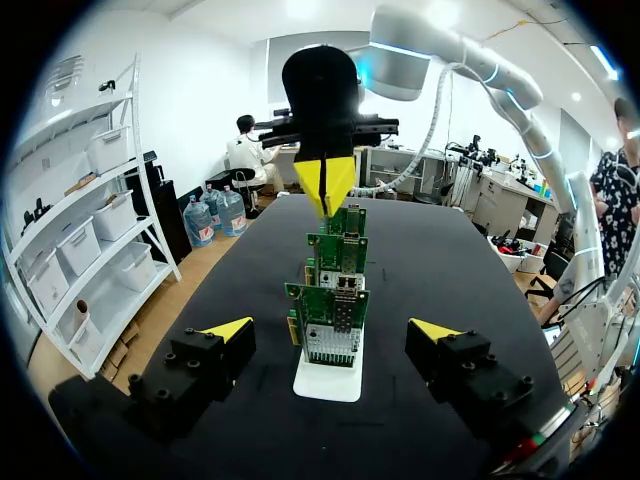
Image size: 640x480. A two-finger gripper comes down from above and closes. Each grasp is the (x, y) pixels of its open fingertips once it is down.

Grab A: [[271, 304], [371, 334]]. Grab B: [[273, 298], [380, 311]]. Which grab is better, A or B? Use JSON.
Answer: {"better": "B", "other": "slips"}

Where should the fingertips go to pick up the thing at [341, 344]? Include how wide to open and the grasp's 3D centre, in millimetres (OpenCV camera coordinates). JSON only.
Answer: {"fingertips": [[276, 291], [379, 314]], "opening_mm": 85, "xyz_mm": [-3, 46, 159]}

